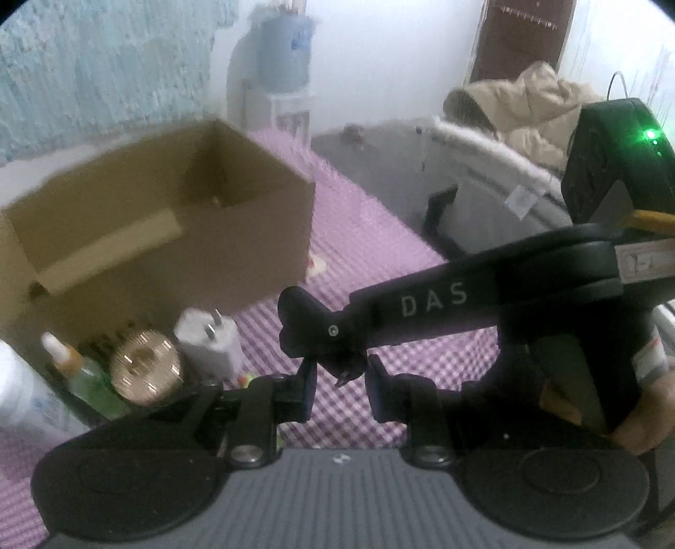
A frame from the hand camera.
Point to a cardboard box. Answer: 262,237
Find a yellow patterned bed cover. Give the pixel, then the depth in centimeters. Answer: No yellow patterned bed cover in view, so I can't say.
